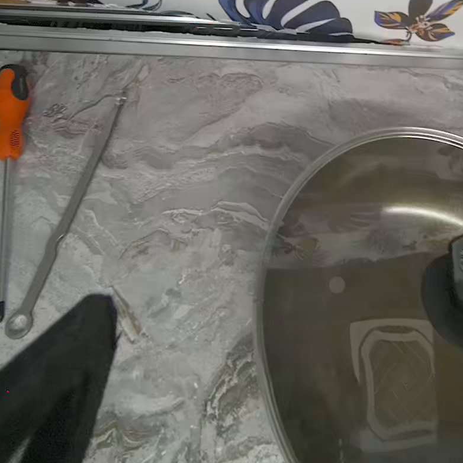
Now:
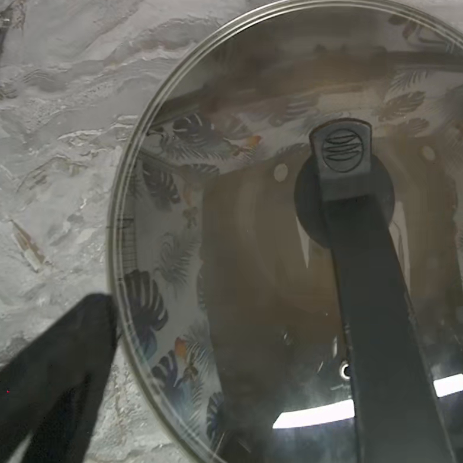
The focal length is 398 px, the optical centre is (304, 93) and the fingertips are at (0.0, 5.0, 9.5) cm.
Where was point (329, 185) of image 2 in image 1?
out of view
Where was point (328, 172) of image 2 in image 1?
[461, 276]
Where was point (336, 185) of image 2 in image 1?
out of view
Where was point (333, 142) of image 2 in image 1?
out of view
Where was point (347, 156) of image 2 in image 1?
out of view
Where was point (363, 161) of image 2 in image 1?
out of view
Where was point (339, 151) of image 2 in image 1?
out of view
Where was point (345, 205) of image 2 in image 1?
out of view
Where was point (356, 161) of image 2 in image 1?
out of view
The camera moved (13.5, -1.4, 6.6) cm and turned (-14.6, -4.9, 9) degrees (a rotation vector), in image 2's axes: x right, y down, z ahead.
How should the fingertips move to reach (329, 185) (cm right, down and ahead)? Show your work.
Match in image 1: out of view, so can't triangulate
Depth ≈ 22.1 cm
Right of the camera ≈ 1.4 cm
Down from the camera ≈ 4.8 cm
From the fingertips = (right, down, depth) - fingertips = (1.4, 4.8, 22.1) - (0.0, 5.0, 9.5) = (1.4, -0.2, 12.6) cm
Between the fingers? no
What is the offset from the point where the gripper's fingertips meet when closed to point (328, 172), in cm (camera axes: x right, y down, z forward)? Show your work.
Match in image 1: (461, 276)
Lens distortion: small
Corrected for the turn = (461, 276) rotated by (14.6, 4.9, -9) degrees = (507, 141)
Shift in x = 507 - 328 = 179 px
Pixels from centre = 507 - 304 = 203 px
Depth = (focal length * move right - pixels from centre * move ahead) / shift = (398 * 13.5 - 203 * 6.6) / 179 = (5373 - 1339.8) / 179 = 4033.2 / 179 = 22.5 cm
Right of the camera ≈ 1.3 cm
Down from the camera ≈ 4.2 cm
From the fingertips = (right, down, depth) - fingertips = (1.3, 4.2, 22.5) - (0.0, 5.0, 9.5) = (1.3, -0.8, 13.0) cm
Between the fingers? no
